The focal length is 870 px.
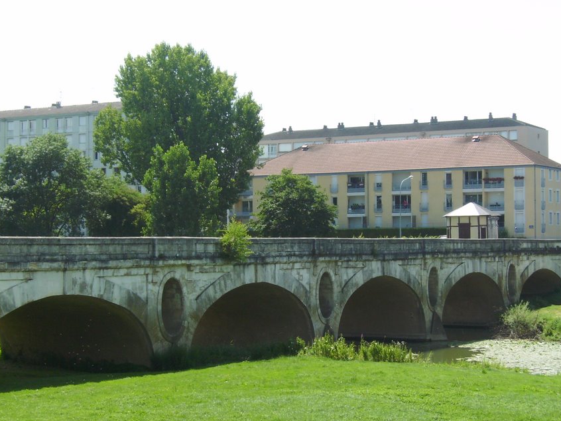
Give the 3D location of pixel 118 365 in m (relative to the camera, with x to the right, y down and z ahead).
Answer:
(-4.93, 4.71, 26.44)

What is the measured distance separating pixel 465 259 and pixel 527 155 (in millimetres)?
29792

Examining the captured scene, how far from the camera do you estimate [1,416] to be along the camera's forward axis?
697 inches

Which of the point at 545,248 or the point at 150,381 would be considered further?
the point at 545,248

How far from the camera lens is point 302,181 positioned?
6582 cm

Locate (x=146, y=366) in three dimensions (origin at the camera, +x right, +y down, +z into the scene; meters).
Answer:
(-4.00, 4.65, 25.87)

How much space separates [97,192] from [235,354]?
3656cm

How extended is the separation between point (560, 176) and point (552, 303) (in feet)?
85.6

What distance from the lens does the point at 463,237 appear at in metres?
61.8

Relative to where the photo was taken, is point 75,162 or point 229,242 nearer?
point 229,242

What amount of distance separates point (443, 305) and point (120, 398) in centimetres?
2728

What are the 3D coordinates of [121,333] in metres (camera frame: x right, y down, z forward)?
(-4.87, 3.76, 26.56)

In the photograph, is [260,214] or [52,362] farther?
[260,214]

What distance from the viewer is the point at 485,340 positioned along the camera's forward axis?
143 ft

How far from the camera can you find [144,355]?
26.0 metres

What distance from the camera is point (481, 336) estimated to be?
45583 millimetres

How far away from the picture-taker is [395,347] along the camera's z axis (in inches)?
1188

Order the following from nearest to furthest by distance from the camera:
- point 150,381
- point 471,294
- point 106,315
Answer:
point 150,381, point 106,315, point 471,294

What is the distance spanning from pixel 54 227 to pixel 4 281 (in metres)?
41.9

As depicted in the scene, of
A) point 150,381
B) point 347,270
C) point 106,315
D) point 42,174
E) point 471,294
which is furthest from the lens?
point 42,174

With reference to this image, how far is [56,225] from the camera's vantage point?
6195cm

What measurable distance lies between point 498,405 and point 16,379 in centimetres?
1268

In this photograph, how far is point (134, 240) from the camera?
2512cm
